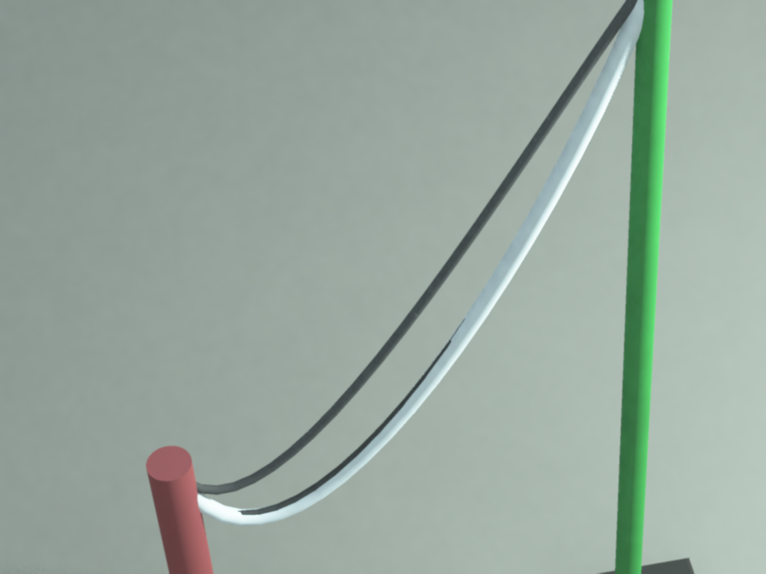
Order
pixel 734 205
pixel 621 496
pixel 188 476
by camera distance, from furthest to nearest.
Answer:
pixel 734 205, pixel 621 496, pixel 188 476

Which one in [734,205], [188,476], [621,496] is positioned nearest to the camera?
[188,476]

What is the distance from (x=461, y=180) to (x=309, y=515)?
279 millimetres

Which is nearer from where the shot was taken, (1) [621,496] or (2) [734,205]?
(1) [621,496]

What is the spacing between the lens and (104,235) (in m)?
1.276

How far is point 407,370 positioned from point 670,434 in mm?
156

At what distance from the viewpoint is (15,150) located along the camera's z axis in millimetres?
1338

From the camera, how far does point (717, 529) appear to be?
1088 mm

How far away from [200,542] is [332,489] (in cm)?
6.5

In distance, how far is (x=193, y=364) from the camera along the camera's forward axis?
47.02 inches

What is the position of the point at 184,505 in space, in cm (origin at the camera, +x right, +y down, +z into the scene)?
(-8.8, 9.7, 90.5)

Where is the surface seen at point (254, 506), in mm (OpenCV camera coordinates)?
(-70, 120, 1117)

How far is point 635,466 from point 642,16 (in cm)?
26.0

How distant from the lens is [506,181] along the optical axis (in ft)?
2.664

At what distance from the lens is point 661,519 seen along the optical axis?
1.095m

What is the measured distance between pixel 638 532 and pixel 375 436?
0.155 metres

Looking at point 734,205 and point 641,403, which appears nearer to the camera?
point 641,403

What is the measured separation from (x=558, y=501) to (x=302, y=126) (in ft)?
1.155

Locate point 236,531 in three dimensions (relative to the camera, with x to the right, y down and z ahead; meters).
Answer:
(-0.079, 0.132, 1.106)

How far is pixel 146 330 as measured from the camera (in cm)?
121.6

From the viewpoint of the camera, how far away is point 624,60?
0.775 metres

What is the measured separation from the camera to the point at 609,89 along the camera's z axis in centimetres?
78.3
